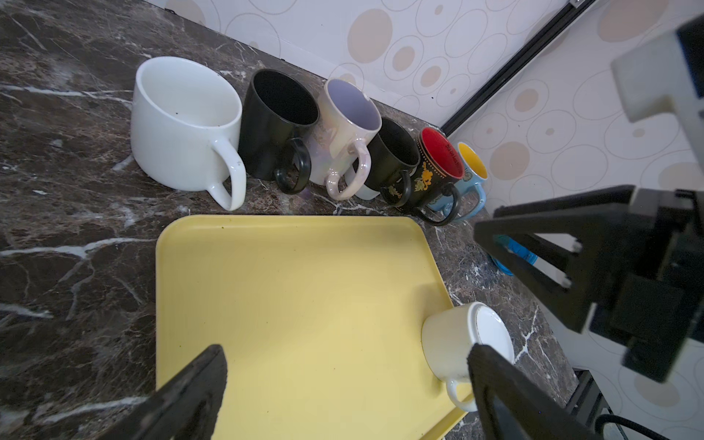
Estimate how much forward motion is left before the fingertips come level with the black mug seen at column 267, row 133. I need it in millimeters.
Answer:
Close to 217 millimeters.
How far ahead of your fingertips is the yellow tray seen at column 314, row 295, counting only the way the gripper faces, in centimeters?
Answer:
15.9 centimeters ahead.
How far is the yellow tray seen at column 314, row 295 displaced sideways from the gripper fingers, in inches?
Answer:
Estimate: 1.5 inches to the left.
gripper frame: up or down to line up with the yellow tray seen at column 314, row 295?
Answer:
The gripper should go down.
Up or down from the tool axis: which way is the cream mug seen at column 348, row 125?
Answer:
In the end effector's frame, the vertical direction toward the cream mug seen at column 348, row 125 is up.
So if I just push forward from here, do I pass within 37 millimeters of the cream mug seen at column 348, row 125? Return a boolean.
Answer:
false
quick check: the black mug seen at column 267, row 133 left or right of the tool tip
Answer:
The answer is left.
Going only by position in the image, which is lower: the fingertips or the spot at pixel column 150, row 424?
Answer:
The spot at pixel column 150, row 424 is lower in the image.
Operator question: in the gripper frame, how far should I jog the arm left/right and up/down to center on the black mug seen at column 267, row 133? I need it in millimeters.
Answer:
Move 84 millimeters to the left and 47 millimeters up.
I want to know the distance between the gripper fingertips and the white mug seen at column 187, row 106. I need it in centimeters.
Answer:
I estimate 29.0 centimeters.
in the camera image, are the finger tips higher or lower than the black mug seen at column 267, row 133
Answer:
In the camera image, the finger tips appear lower than the black mug seen at column 267, row 133.
